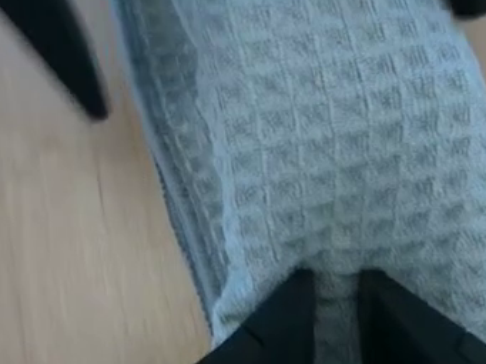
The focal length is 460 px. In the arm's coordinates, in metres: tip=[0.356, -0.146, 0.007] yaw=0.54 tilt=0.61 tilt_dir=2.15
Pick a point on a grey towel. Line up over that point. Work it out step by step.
Grey towel: at (348, 153)
Spot straight below the gripper: (337, 294)
Offset right in the image ≈ 0.002 m
Offset up in the image ≈ 0.028 m
Image right, in the arm's axes = (cos(yaw), sin(yaw)) = (cos(0.54), sin(0.54)) = (0.858, 0.514)
Image up, in the arm's axes = (-sin(yaw), cos(yaw)) = (-0.514, 0.858)
Move = offset right × image right + offset up × image up = 0.002 × (0.858, 0.514) + 0.028 × (-0.514, 0.858) = (-0.013, 0.025) m
Goal = tip + move = (0.356, -0.146) + (-0.013, 0.025) = (0.343, -0.121) m
Length of the move = √((-0.013)² + 0.025²) = 0.028 m
Lined up before the move (within 0.02 m)? 0.028 ≥ 0.02, so no
